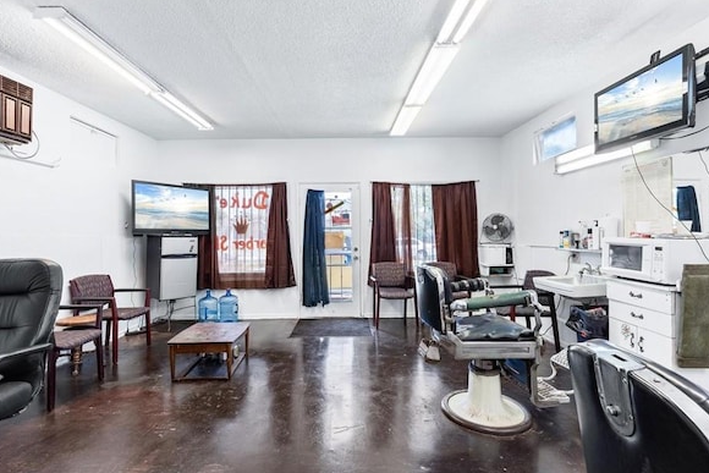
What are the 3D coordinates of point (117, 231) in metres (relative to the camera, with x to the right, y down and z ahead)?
(-3.00, -0.06, 4.32)

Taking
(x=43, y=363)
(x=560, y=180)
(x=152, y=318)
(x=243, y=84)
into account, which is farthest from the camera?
(x=152, y=318)

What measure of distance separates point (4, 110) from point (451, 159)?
16.4ft

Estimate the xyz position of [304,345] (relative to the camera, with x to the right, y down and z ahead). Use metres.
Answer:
(-0.58, 1.26, 4.01)

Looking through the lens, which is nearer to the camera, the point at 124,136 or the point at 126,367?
the point at 126,367

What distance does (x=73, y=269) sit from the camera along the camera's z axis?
11.8 ft

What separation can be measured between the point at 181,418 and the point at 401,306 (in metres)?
3.45

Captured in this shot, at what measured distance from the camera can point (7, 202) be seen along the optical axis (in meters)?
2.91

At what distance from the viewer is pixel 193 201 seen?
15.9ft

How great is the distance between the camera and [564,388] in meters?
2.87

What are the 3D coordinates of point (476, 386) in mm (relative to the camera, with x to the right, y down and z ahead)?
(816, 1014, 2383)

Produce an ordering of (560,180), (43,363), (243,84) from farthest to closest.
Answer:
(560,180) → (243,84) → (43,363)

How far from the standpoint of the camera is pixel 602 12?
2327 millimetres

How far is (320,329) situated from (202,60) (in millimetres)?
3364

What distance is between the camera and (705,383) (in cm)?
225

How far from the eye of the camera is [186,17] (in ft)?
7.40

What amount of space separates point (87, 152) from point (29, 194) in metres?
0.98

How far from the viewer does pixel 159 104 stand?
377cm

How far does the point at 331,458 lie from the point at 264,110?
351cm

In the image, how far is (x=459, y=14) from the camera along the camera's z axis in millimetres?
2113

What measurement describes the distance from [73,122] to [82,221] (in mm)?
1086

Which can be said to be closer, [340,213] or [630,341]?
[630,341]

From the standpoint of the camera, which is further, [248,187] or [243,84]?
[248,187]
